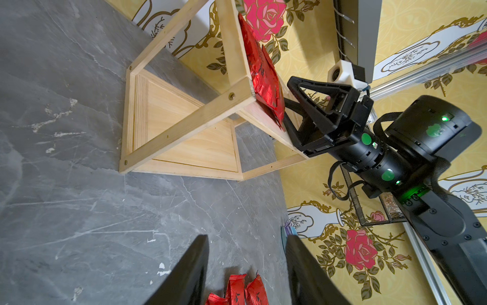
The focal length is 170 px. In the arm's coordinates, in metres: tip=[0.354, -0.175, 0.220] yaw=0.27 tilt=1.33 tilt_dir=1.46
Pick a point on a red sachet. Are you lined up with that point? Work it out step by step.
Red sachet: at (266, 85)
Spot straight below the gripper: (85, 266)
Error right in the image ≈ 0.009 m
Error up in the image ≈ 0.137 m
Image right, in the arm's axes = (cos(yaw), sin(yaw)) = (cos(0.27), sin(0.27)) = (0.964, 0.267)
Image up, in the arm's axes = (-sin(yaw), cos(yaw)) = (-0.267, 0.964)
Move = error right × image right + error up × image up = 0.009 × (0.964, 0.267) + 0.137 × (-0.267, 0.964) = (-0.028, 0.134) m
Target = tip + move = (0.354, -0.175) + (-0.028, 0.134) = (0.326, -0.041) m
Distance to move = √((-0.028)² + 0.134²) = 0.137 m
Lined up (within 0.02 m)? 0.137 ≥ 0.02, so no
